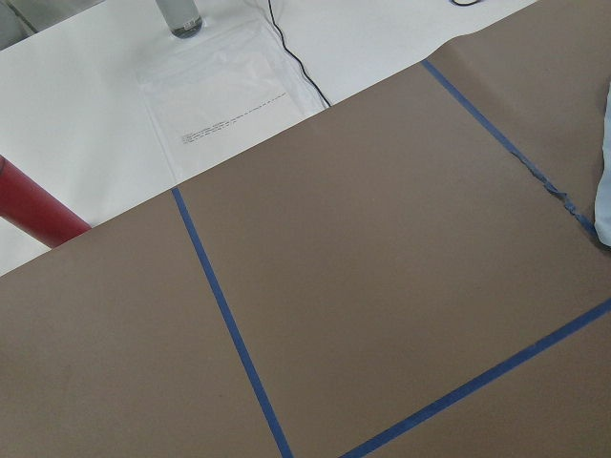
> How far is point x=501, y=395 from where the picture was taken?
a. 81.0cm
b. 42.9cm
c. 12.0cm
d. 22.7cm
b
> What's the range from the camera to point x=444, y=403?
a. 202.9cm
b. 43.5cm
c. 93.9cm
b
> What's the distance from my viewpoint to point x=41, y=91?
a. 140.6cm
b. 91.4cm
b
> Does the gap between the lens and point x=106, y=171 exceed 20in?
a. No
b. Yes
b
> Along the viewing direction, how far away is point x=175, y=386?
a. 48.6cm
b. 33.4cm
a
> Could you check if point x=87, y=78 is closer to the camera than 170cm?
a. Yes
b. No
a
